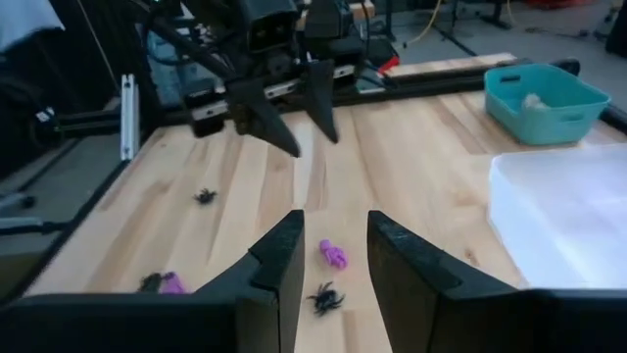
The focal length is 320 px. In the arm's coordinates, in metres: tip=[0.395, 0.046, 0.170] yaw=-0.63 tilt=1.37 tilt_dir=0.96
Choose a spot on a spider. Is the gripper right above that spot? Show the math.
Spider: at (325, 296)
Spot straight below the gripper: below the picture
Offset right in the picture: about -0.017 m
Offset up in the picture: about 0.098 m
Picture right, in the arm's axes = (cos(yaw), sin(yaw)) = (cos(-0.63), sin(-0.63)) = (0.808, -0.589)
Picture up, in the arm's axes = (-sin(yaw), cos(yaw)) = (0.589, 0.808)
Move = offset right * picture right + offset up * picture up = -0.017 * (0.808, -0.589) + 0.098 * (0.589, 0.808) = (0.044, 0.089) m
New position = tip + move = (0.395, 0.046) + (0.044, 0.089) = (0.439, 0.135) m
Length of the move = sqrt(0.044^2 + 0.089^2) = 0.099 m
Lined up (within 0.02 m)? 0.099 >= 0.02, so no
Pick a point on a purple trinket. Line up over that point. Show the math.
Purple trinket: at (333, 256)
Spot straight below the gripper: below the picture
Offset right in the picture: about -0.006 m
Offset up in the picture: about 0.134 m
Picture right, in the arm's axes = (cos(yaw), sin(yaw)) = (cos(-0.63), sin(-0.63)) = (0.808, -0.589)
Picture up, in the arm's axes = (-sin(yaw), cos(yaw)) = (0.589, 0.808)
Move = offset right * picture right + offset up * picture up = -0.006 * (0.808, -0.589) + 0.134 * (0.589, 0.808) = (0.074, 0.112) m
New position = tip + move = (0.395, 0.046) + (0.074, 0.112) = (0.469, 0.158) m
Length of the move = sqrt(0.074^2 + 0.112^2) = 0.134 m
Lined up before the move (within 0.02 m)? 0.134 >= 0.02, so no
